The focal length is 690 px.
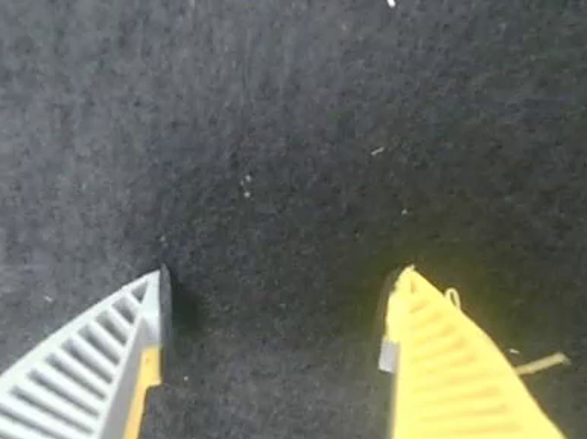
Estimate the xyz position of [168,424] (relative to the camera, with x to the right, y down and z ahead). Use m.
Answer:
(-0.023, 0.037, 0.127)

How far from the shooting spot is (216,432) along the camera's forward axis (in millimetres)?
128

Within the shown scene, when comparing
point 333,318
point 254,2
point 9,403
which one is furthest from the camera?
point 333,318

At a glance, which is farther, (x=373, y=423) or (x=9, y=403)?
(x=373, y=423)

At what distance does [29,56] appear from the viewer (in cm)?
10.0

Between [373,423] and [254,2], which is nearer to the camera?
[254,2]

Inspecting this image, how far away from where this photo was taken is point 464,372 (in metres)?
0.096

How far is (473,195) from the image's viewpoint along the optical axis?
4.68 inches

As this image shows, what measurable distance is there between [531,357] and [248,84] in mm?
73

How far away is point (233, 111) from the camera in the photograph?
0.354 feet

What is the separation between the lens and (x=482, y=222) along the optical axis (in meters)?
0.121

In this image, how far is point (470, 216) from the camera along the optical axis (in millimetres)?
120

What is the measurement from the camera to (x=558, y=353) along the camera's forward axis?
0.132 meters

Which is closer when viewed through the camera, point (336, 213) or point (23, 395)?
point (23, 395)

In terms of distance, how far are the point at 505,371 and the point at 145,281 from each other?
5.5cm

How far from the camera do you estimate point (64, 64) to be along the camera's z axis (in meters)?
0.101

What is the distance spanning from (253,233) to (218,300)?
1.4 centimetres

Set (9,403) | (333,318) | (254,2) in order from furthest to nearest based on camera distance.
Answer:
(333,318) → (254,2) → (9,403)

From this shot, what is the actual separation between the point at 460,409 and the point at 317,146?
0.149ft

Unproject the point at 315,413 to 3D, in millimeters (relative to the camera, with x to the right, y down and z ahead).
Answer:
(4, 36, 130)

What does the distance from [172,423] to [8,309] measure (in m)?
0.036

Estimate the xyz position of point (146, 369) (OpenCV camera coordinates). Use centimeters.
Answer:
(-2.1, 2.2, 9.8)
